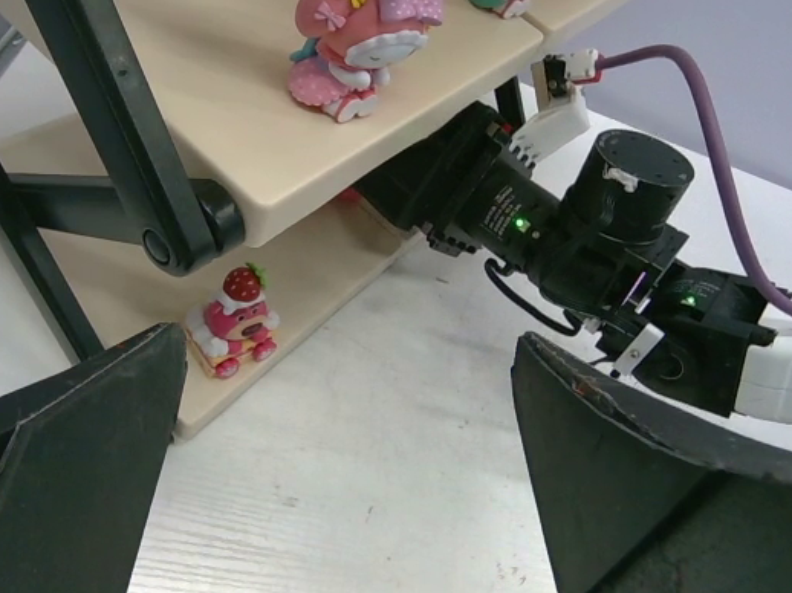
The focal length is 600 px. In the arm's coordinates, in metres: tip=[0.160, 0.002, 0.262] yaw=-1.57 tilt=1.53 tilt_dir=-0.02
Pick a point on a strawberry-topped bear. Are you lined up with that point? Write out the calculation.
Strawberry-topped bear: at (233, 327)
Spot straight below the gripper: (202, 551)
Error right in the picture ≈ -0.011 m (as if seen from straight overhead; perspective puts the point's pixel right of the landing spot)
Error up in the picture ≈ 0.106 m
Picture right, in the arm's axes = (cos(yaw), sin(yaw)) = (cos(-1.57), sin(-1.57)) = (0.001, -1.000)
Picture up, in the arm's axes = (-sin(yaw), cos(yaw)) = (1.000, 0.001)
Move = error right · picture right + error up · picture up = -0.011 · (0.001, -1.000) + 0.106 · (1.000, 0.001) = (0.106, 0.011) m
Target = tip + move = (0.160, 0.002) + (0.106, 0.011) = (0.266, 0.013) m
Distance to move = √(0.106² + 0.011²) = 0.107 m
Lined up (within 0.02 m)? 0.107 ≥ 0.02, so no
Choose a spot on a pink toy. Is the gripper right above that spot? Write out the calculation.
Pink toy: at (364, 17)
Spot straight below the gripper: (202, 551)
Error right in the picture ≈ -0.006 m (as if seen from straight overhead; perspective puts the point's pixel right of the landing spot)
Error up in the picture ≈ 0.106 m
Picture right, in the arm's axes = (cos(yaw), sin(yaw)) = (cos(-1.57), sin(-1.57)) = (0.001, -1.000)
Picture up, in the arm's axes = (-sin(yaw), cos(yaw)) = (1.000, 0.001)
Move = error right · picture right + error up · picture up = -0.006 · (0.001, -1.000) + 0.106 · (1.000, 0.001) = (0.106, 0.006) m
Target = tip + move = (0.160, 0.002) + (0.106, 0.006) = (0.266, 0.008) m
Distance to move = √(0.106² + 0.006²) = 0.106 m
Lined up (within 0.02 m)? 0.106 ≥ 0.02, so no
